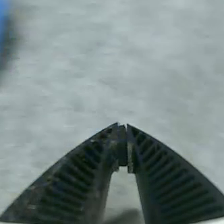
What depth would a depth sensor at the camera report for point column 100, row 129? Tell me briefly. Point column 100, row 129 is at a depth of 26 cm.
From where this photo was taken, how far away is point column 121, row 24? Use a full sentence. Relative to the camera, point column 121, row 24 sits at a depth of 26 cm.
In three-dimensional space, how far apart are point column 80, row 194 and point column 114, row 7? Use a full sentence. The real-world distance between point column 80, row 194 and point column 114, row 7 is approximately 19 cm.
What is the distance between the camera and point column 114, row 7? Use a full sentence. Along the camera's viewing axis, point column 114, row 7 is 25 cm out.
Farther one, point column 80, row 194 or point column 15, row 127? Use a full sentence. Between point column 80, row 194 and point column 15, row 127, the object deeper in the scene is point column 15, row 127.
How far does point column 141, row 52 lie from the point of view of this shot? Use a full sentence. The distance from the camera to point column 141, row 52 is 27 cm.
